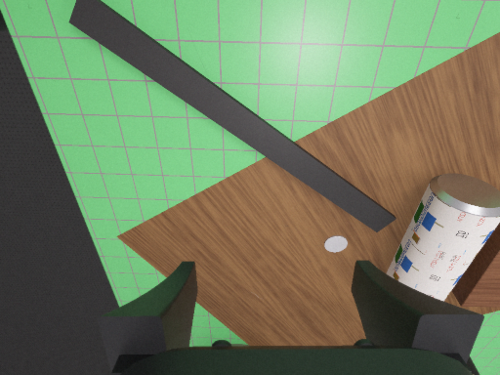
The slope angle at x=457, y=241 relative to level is 19°.
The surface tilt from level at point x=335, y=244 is 0°.
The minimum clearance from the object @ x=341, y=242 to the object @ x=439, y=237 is 0.045 m.
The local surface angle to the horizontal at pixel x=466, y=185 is 90°.
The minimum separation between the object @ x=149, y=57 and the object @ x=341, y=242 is 0.026 m.
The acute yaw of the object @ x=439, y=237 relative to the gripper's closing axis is 87°.
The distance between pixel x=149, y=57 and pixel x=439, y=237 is 0.251 m.
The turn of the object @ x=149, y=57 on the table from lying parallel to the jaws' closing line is 37°.
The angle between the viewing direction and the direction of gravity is 36°.
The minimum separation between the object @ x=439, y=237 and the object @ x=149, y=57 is 0.011 m.
